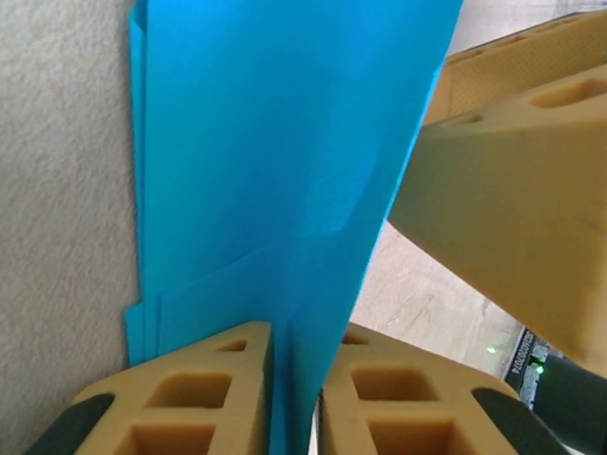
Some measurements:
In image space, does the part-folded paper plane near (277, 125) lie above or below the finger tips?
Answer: The part-folded paper plane near (277, 125) appears above the finger tips in the shot.
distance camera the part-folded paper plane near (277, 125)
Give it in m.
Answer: 0.083 m from the camera.
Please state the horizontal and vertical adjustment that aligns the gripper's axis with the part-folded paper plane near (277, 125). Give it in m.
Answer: Move the gripper 0.002 m to the left and 0.043 m up.
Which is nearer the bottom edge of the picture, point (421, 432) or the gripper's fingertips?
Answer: Point (421, 432) is closer to the bottom edge than the gripper's fingertips.
